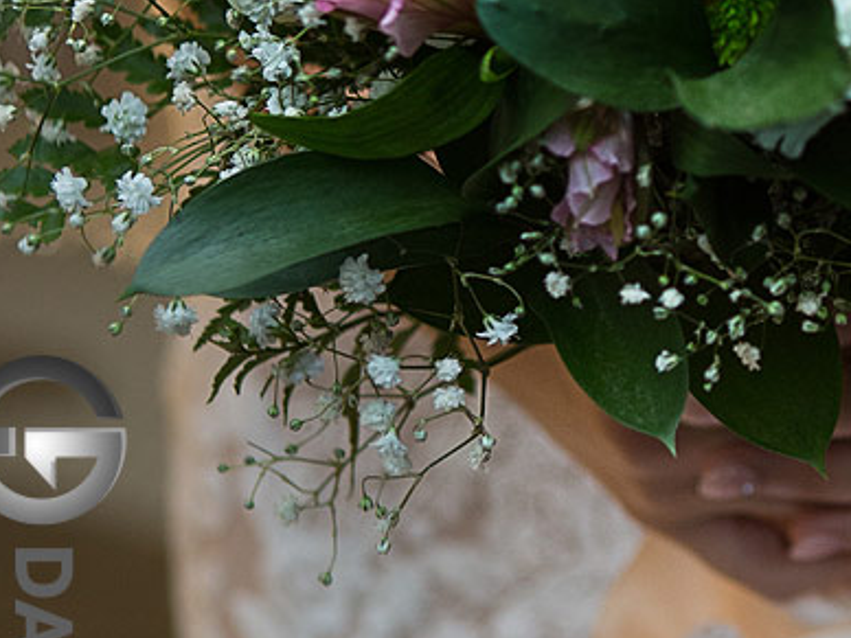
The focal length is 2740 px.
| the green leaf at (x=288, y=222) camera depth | 530 millimetres |
